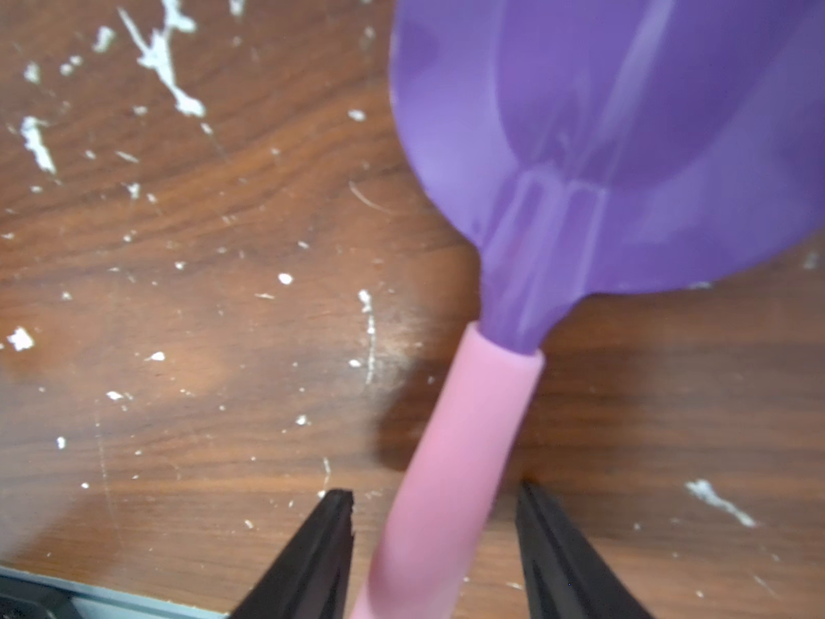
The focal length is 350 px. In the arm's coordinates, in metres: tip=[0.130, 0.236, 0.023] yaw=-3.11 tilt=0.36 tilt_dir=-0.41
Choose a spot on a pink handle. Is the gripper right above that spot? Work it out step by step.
Pink handle: at (440, 512)
Where the gripper would land: (421, 509)
Gap right in the picture ≈ 0.008 m
Gap up in the picture ≈ 0.013 m
Picture right, in the arm's axes = (cos(yaw), sin(yaw)) = (cos(-3.11), sin(-3.11)) = (-1.000, -0.032)
Picture up, in the arm's axes = (-sin(yaw), cos(yaw)) = (0.032, -1.000)
Move = gap right · picture right + gap up · picture up = 0.008 · (-1.000, -0.032) + 0.013 · (0.032, -1.000) = (-0.008, -0.013) m
Target = tip + move = (0.130, 0.236) + (-0.008, -0.013) = (0.122, 0.223) m
Distance to move = √((-0.008)² + (-0.013)²) = 0.015 m
Lined up (within 0.02 m)? 0.015 < 0.02, so yes
